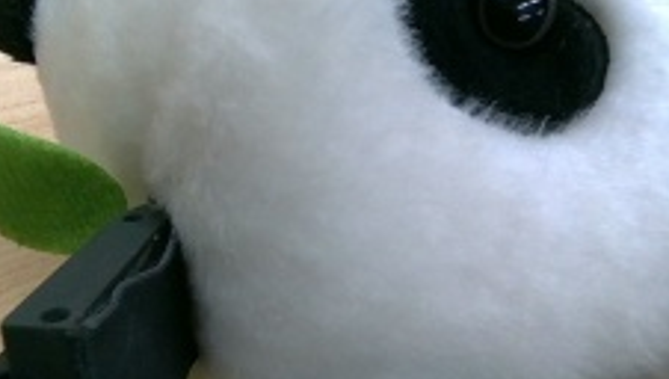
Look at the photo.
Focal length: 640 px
The spot at pixel x=60, y=7 is at a depth of 10cm.
Comparing the green leaf at x=22, y=179 with the spot at pixel x=229, y=253, the nearer to the camera is the spot at pixel x=229, y=253.
The spot at pixel x=457, y=51 lies at a distance from the spot at pixel x=599, y=66 of about 2cm.
The 3D distance between the spot at pixel x=60, y=7 and the green leaf at x=22, y=179 comes to 3cm.
